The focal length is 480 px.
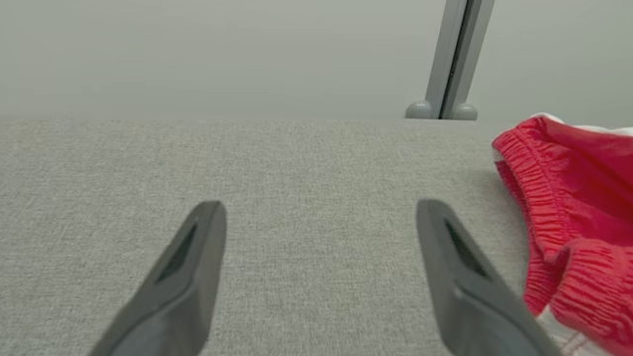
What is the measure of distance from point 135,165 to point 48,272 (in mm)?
101

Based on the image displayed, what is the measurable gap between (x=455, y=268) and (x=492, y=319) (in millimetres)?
12

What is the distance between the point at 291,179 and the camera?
1.007 ft

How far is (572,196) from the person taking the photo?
0.821 feet

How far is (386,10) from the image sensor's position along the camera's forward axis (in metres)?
0.664

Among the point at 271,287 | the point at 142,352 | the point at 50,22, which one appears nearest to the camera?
the point at 142,352

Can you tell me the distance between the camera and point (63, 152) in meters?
0.331

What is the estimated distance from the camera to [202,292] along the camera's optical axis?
81mm

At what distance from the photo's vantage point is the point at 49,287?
0.729 ft

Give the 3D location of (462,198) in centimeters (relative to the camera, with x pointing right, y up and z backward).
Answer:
(9.1, -1.3, -29.6)

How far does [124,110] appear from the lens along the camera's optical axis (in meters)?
0.732

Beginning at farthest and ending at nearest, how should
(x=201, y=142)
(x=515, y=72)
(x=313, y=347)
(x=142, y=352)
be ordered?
(x=515, y=72) > (x=201, y=142) > (x=313, y=347) > (x=142, y=352)

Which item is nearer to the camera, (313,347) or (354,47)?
(313,347)

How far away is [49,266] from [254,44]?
0.507 metres

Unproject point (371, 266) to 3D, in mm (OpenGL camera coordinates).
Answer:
(28, -44, -240)

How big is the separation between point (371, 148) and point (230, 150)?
10.2cm

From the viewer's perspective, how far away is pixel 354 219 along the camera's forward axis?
27.3cm

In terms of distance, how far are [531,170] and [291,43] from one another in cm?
48.3

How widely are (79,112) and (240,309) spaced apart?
0.627 m

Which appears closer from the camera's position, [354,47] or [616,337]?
[616,337]

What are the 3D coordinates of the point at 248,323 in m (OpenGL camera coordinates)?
(-0.029, -0.063, -0.209)

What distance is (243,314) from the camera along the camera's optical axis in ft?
0.696
